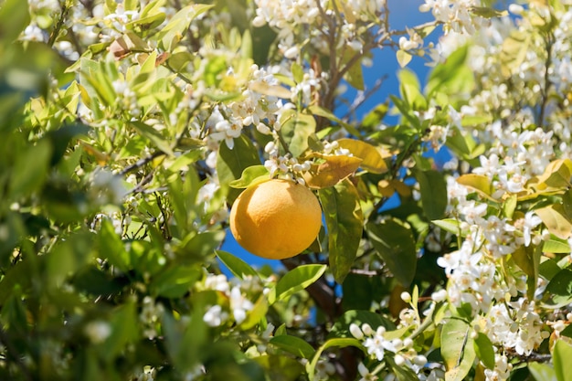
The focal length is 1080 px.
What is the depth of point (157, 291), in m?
0.71
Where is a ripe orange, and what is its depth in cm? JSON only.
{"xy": [276, 218], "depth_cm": 89.6}
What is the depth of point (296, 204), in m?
0.91
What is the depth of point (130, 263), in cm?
72.8
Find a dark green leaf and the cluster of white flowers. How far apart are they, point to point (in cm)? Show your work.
Dark green leaf: at (342, 226), depth ≈ 99.0 cm
Cluster of white flowers: at (247, 111), depth ≈ 94.6 cm
Gap across the image ≈ 13.3 cm
Depth gap = 99.0 − 94.6 = 4.4 cm
Total distance = √(gap across the image² + depth gap²) = √(13.3² + 4.4²) = 14.0 cm
